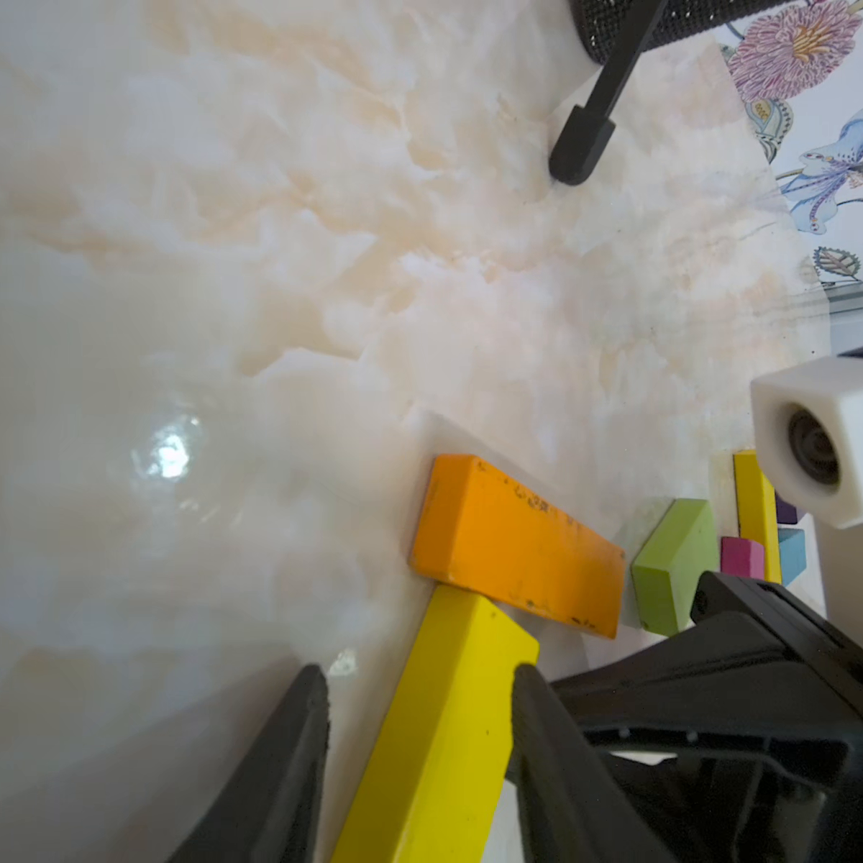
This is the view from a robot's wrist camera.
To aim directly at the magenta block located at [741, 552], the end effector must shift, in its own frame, down.
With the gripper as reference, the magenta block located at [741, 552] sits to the right.
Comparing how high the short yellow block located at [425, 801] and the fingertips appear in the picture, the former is lower.
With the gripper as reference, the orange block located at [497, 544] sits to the right.
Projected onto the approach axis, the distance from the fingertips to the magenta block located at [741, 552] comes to 0.15 m.
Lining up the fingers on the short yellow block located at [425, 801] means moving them 0.00 m to the right and 0.02 m down.
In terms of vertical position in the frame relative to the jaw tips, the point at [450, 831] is further down.
